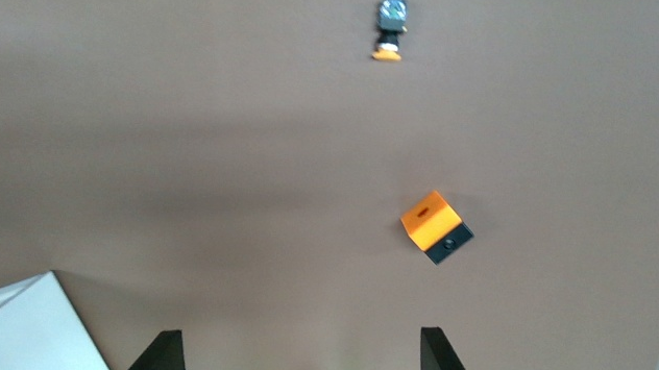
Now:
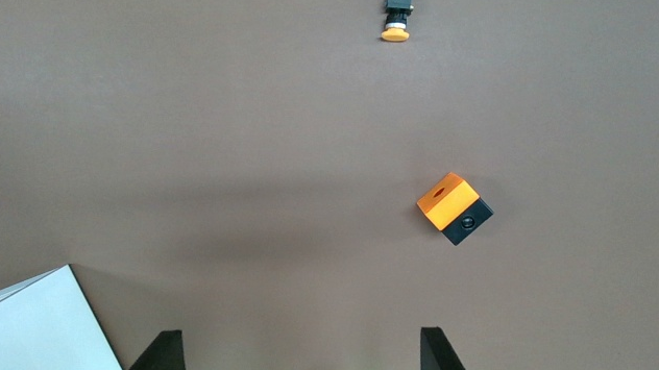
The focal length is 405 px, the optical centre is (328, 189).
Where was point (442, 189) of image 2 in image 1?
[426, 209]
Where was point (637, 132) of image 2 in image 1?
[613, 158]
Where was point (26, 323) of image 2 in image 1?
[12, 336]
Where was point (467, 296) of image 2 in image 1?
[444, 305]
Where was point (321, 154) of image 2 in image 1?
[309, 170]
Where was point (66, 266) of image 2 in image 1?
[50, 272]
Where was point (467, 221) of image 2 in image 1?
[449, 243]
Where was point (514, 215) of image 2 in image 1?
[493, 232]
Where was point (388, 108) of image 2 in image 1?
[376, 127]
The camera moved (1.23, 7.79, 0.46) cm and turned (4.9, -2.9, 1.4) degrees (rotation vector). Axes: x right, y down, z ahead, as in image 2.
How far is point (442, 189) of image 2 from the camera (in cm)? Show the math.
Match in image 1: (426, 209)
Lens distortion: small
With the camera's turn undone = (426, 209) rotated by (-4.9, 2.9, -1.4) degrees = (450, 242)
Shift in y = 242 - 189 = 53 px
Pixels from centre = 242 - 189 = 53 px
Depth = (focal length * move down - pixels from centre * move ahead) / shift = (405 * 7.79 - 53 * 0.46) / 53 = (3154.95 - 24.38) / 53 = 3130.57 / 53 = 59.1 cm
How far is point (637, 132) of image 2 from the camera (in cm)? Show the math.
Match in image 1: (613, 158)
Lens distortion: small
With the camera's turn undone = (613, 158) rotated by (-4.9, 2.9, -1.4) degrees = (643, 185)
Shift in y = 185 - 132 = 53 px
Pixels from centre = 185 - 189 = -4 px
Depth = (focal length * move down - pixels from centre * move ahead) / shift = (405 * 7.79 - (-4) * 0.46) / 53 = (3154.95 - (-1.84)) / 53 = 3156.79 / 53 = 59.6 cm
